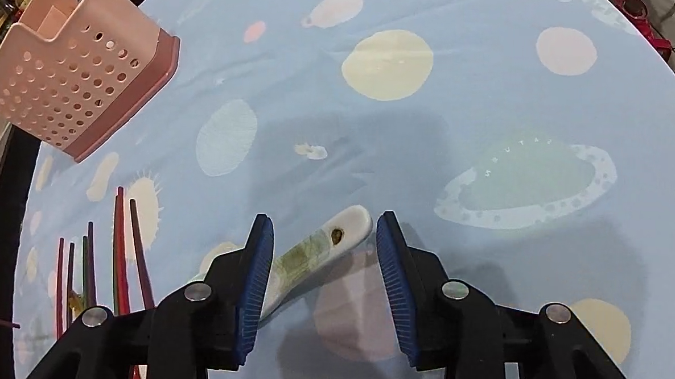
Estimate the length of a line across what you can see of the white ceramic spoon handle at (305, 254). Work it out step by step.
Physical size ~ 1.5 cm
Edges: (296, 243), (319, 272)
Size in pixels = sqrt((319 - 296)**2 + (272 - 243)**2) = 37 px
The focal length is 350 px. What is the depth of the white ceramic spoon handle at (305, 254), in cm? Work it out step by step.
Distance = focal length * physical size / size in pixels = 350 * 1.5 / 37 = 14.2 cm
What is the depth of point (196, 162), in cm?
21.2
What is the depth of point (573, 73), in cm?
12.6
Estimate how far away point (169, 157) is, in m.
0.23
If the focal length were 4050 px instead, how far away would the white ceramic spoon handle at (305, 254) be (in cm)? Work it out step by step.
Distance = focal length * physical size / size in pixels = 4050 * 1.5 / 37 = 164.2 cm
